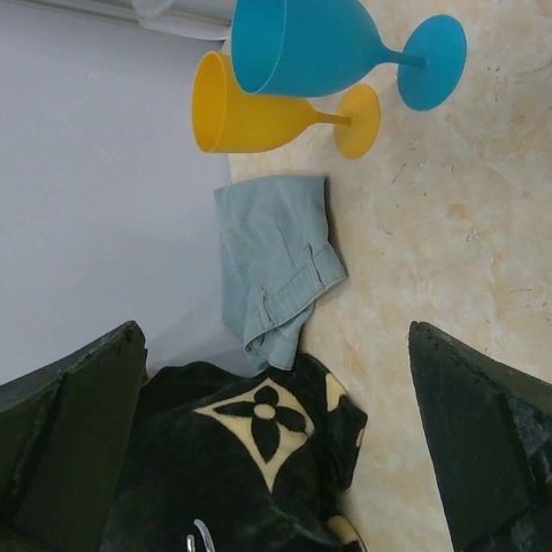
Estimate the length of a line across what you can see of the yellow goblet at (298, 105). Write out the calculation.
Actual span ≈ 18.1 cm
Edge pixels: (192, 101), (378, 109)
Apparent span = √((378 − 192)² + (109 − 101)²) = 186 px
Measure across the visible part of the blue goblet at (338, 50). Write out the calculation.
Actual span ≈ 18.4 cm
Edge pixels: (231, 39), (464, 63)
Apparent span = √((464 − 231)² + (63 − 39)²) = 234 px
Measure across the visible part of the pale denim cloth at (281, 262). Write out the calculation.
Actual span ≈ 24.8 cm
Edge pixels: (276, 176), (288, 368)
Apparent span = √((288 − 276)² + (368 − 176)²) = 192 px
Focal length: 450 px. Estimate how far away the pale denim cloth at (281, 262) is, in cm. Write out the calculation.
Distance from the camera = focal length × actual span / apparent span = 450 × 24.8 / 192 = 58.1 cm
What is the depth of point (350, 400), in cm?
50.6
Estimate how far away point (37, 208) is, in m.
0.63
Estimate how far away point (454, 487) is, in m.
0.11
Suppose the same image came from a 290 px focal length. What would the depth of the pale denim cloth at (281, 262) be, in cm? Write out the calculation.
Distance from the camera = focal length × actual span / apparent span = 290 × 24.8 / 192 = 37.5 cm
